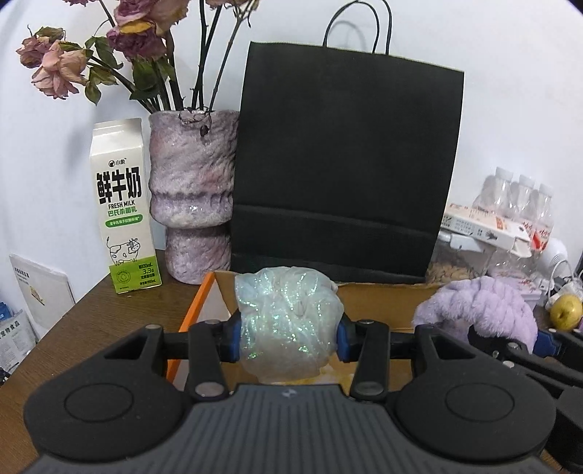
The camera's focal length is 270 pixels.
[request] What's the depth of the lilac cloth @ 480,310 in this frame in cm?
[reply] Maybe 13.0 cm.
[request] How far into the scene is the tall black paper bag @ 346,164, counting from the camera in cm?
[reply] Roughly 29.1 cm.
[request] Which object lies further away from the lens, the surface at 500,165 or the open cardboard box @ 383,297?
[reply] Probably the surface at 500,165.
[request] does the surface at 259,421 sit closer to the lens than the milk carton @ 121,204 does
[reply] yep
